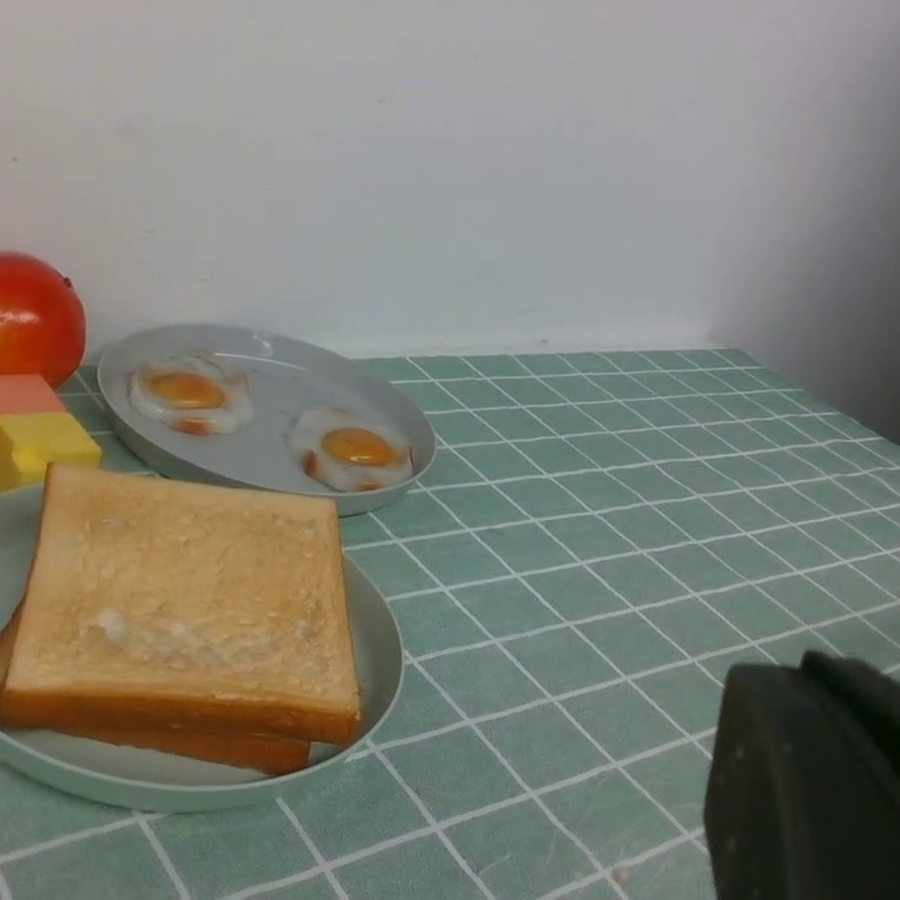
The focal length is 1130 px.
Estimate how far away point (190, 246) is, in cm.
63.2
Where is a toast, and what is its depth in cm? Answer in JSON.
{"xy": [185, 614], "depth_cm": 40.3}
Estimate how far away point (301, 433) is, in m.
0.63
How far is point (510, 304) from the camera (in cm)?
80.1
